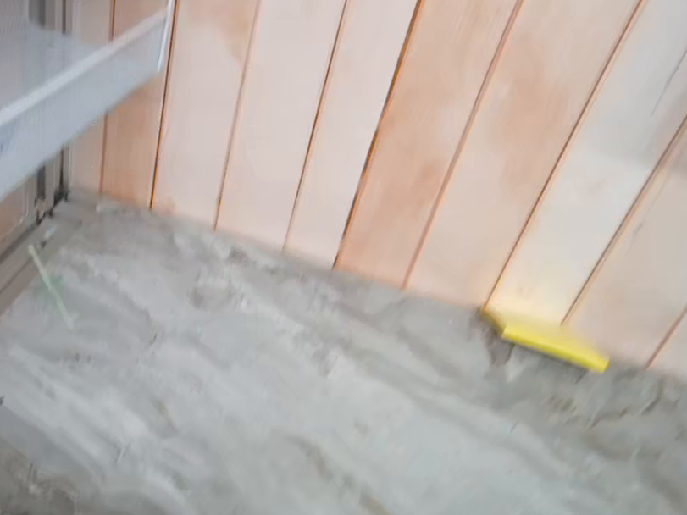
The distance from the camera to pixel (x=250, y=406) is 0.36 metres.
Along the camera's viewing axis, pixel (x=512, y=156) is 0.46 metres out.
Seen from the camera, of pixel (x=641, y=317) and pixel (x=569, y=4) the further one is pixel (x=641, y=317).
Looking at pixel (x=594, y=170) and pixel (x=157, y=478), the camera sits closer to pixel (x=157, y=478).
